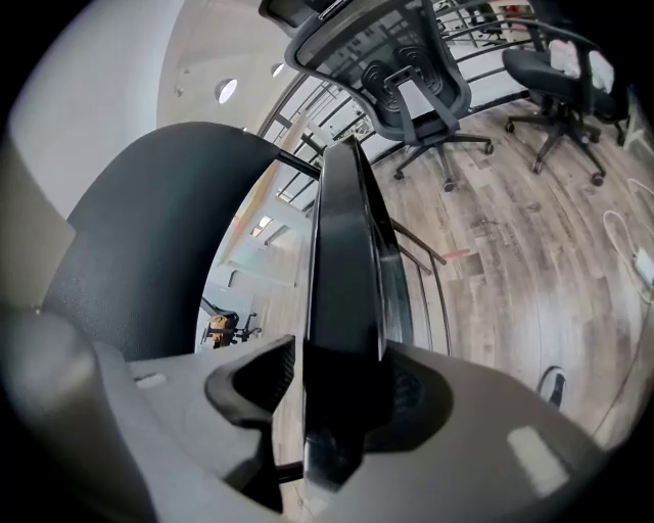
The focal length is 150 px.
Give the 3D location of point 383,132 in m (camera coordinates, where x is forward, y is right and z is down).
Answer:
(0.610, 0.272, -0.641)

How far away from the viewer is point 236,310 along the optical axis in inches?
87.08

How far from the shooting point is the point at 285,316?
4.938 ft

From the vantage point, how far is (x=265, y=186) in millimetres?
502

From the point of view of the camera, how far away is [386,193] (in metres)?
1.07

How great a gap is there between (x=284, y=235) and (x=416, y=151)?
6.667 feet

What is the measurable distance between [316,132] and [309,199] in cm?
100.7

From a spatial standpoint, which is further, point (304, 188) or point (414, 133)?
point (304, 188)

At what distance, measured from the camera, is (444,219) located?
2.300 ft

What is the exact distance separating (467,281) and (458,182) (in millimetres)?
582

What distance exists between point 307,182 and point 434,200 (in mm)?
1480

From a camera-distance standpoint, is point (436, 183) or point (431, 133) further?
point (436, 183)

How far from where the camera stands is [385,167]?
1.18 meters

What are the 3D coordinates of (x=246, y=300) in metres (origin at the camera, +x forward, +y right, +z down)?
(2.364, -1.389, 0.682)

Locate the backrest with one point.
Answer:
(153, 234)

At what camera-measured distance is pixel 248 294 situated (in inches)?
95.33

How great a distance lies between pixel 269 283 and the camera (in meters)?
2.13

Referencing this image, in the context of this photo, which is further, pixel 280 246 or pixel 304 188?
pixel 280 246
